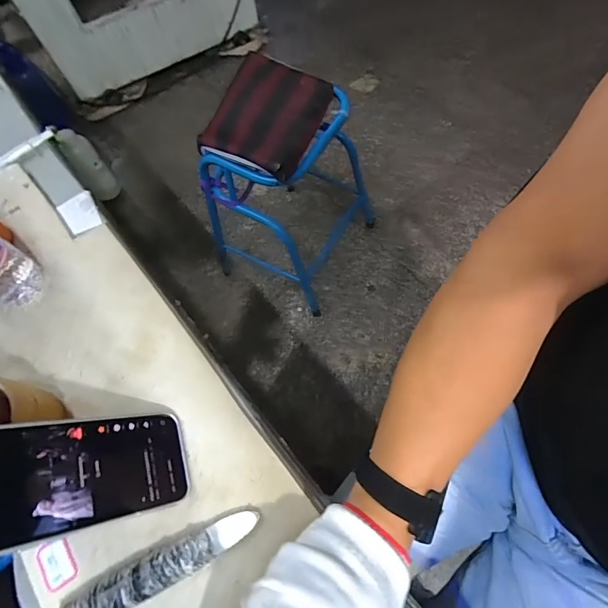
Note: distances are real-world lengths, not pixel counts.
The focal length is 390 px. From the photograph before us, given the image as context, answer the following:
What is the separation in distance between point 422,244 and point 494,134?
550mm

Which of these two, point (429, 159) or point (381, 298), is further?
point (429, 159)

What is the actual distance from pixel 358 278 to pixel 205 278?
49.2 cm

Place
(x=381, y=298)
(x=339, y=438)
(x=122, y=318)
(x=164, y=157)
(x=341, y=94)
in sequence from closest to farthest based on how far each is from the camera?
(x=122, y=318)
(x=341, y=94)
(x=339, y=438)
(x=381, y=298)
(x=164, y=157)

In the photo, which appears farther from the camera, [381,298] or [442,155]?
[442,155]

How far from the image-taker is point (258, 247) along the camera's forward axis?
127.7cm

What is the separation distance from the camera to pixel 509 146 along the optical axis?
54.99 inches

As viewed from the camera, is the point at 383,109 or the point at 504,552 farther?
the point at 383,109

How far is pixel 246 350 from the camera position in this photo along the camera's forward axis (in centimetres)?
115.5

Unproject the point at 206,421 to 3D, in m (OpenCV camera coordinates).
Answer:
(-0.091, 0.111, 0.369)

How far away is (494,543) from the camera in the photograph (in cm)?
46.6

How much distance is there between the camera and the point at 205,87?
1.705 metres

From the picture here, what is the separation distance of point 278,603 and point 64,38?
1.814 m

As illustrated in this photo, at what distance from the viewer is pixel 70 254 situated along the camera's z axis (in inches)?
18.53

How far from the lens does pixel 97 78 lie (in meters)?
1.582

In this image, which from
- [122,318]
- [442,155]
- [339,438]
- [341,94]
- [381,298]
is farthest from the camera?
[442,155]

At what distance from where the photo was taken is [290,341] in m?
1.158

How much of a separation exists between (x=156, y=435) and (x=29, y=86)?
1.703 meters

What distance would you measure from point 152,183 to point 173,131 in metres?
0.290

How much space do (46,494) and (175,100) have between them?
173.6 cm

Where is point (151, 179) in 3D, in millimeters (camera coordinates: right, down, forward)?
(-543, -442, 1476)

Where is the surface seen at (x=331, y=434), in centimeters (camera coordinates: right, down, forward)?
(7.6, 35.8, 104.0)

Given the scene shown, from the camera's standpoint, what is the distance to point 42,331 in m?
0.430
